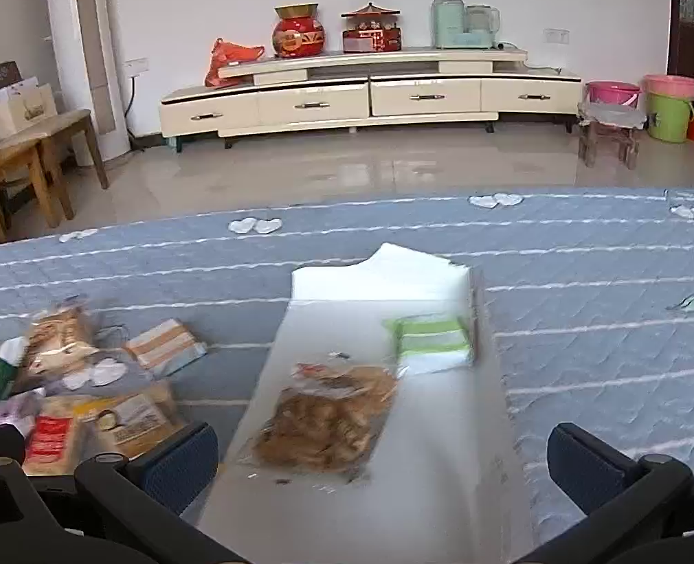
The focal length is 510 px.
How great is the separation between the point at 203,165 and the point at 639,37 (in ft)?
8.56

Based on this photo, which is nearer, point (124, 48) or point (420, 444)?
point (420, 444)

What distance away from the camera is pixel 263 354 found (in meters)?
0.40

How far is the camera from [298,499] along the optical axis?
0.916ft

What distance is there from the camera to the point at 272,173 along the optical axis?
2.40m

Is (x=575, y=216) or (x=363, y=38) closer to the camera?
(x=575, y=216)

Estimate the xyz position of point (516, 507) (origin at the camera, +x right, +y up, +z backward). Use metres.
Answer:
(0.094, -0.126, -0.258)

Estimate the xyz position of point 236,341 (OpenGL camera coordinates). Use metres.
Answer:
(-0.092, -0.048, -0.418)

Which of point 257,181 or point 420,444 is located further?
point 257,181

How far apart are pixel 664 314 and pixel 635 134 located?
6.372 feet

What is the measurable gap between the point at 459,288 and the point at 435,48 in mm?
2460

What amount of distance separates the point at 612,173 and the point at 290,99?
5.493 feet

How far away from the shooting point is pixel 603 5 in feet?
7.75

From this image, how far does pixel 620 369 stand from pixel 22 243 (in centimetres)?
78.3

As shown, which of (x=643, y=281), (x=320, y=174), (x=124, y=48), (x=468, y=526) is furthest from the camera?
(x=124, y=48)

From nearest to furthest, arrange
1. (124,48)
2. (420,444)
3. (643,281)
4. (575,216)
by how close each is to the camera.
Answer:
(420,444) < (643,281) < (575,216) < (124,48)

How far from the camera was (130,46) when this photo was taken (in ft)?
8.96

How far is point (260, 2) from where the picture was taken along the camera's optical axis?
8.445ft

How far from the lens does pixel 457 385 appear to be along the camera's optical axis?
13.74 inches

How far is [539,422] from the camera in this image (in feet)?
1.02

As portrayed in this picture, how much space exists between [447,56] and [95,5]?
81.35 inches

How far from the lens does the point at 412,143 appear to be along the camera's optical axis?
101.61 inches

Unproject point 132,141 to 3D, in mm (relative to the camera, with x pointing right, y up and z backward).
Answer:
(-1392, 913, -3040)
